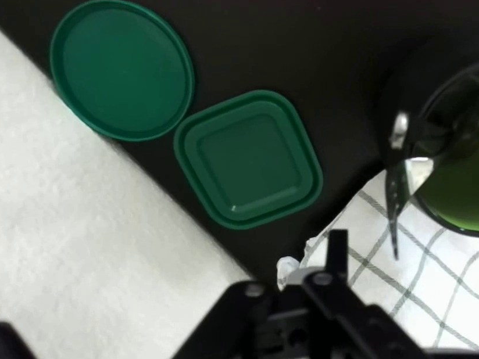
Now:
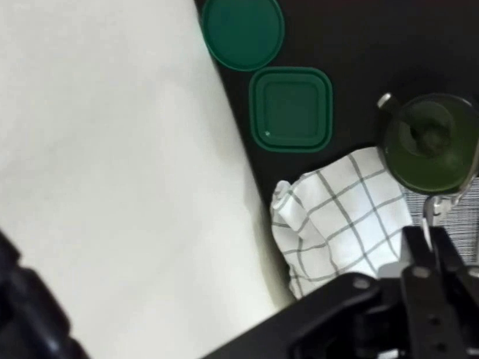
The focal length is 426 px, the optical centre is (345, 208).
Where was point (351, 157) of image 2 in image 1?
[364, 194]
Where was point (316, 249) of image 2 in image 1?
hidden
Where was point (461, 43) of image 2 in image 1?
out of view
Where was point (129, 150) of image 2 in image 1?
out of view
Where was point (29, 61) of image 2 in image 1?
out of view
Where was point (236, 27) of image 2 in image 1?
[117, 78]
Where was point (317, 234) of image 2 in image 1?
hidden
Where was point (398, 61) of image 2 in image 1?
[376, 26]
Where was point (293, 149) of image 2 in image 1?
[277, 213]
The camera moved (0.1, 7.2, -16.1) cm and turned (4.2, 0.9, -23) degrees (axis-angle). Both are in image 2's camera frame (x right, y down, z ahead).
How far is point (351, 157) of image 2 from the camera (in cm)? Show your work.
Match in image 1: (364, 194)
Lens distortion: small
With the camera's turn undone = (364, 194) rotated by (-4.2, -0.9, 23) degrees = (355, 232)
Shift in y = 232 - 157 = 75 px
Pixels from centre = 232 - 208 = 24 px
Depth = (focal length * move down - pixels from centre * move ahead) / shift = (426 * 7.2 - 24 * (-16.1)) / 75 = (3067.2 - (-386.4)) / 75 = 3453.6 / 75 = 46.0 cm
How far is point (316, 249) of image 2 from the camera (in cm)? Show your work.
Match in image 1: hidden, so can't triangulate
Depth by eye ≈ 45.5 cm
